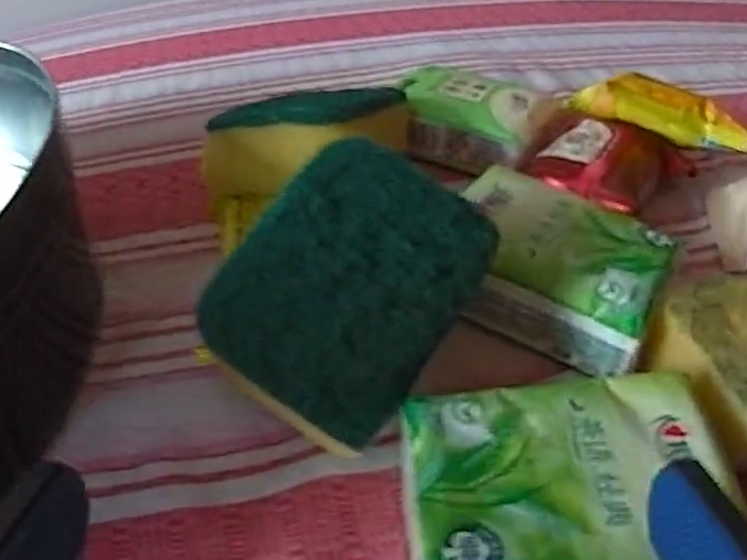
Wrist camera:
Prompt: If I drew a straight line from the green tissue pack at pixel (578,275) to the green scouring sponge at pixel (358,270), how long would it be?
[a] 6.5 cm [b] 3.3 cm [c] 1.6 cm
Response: a

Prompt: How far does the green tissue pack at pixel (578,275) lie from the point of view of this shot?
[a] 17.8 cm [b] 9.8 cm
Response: a

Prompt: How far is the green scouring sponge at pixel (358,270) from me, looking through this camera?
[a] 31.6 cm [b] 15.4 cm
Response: b

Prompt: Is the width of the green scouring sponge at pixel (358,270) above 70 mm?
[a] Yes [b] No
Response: b

